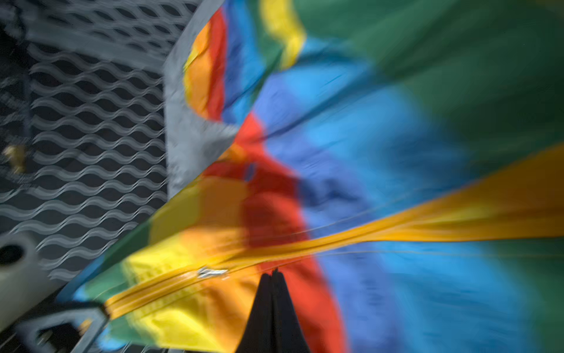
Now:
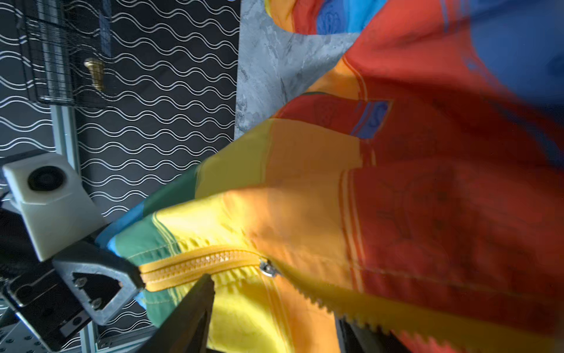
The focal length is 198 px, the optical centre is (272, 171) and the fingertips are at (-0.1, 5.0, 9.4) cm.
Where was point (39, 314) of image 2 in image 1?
out of view
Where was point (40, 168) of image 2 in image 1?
[2, 249]
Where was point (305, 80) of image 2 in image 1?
[219, 147]
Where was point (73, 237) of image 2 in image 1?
[30, 303]
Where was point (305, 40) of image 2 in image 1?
[215, 123]
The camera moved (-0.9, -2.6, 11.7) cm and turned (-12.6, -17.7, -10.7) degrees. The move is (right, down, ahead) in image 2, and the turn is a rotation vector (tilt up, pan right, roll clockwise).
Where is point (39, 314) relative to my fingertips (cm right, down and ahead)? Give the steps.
Match in image 1: out of view, so can't triangulate
Estimated depth ~ 14.9 cm
Right of the camera ~ -17.5 cm
Down from the camera ~ 10.1 cm
Offset = (right, down, depth) - fingertips = (-17.5, 10.1, 14.9) - (-0.1, 5.0, 9.4) = (-17.4, 5.1, 5.5) cm
Is that point where the fingertips would close? no
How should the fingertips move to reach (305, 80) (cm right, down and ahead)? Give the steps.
Match in image 1: (219, 147)
Lens distortion: small, but non-square pixels can throw off triangulation
Estimated depth ~ 23.5 cm
Right of the camera ~ 4.1 cm
Down from the camera ~ -10.1 cm
Offset = (right, down, depth) - fingertips = (4.1, -10.1, 23.5) - (-0.1, 5.0, 9.4) = (4.2, -15.1, 14.1) cm
Is that point where the fingertips would close? no
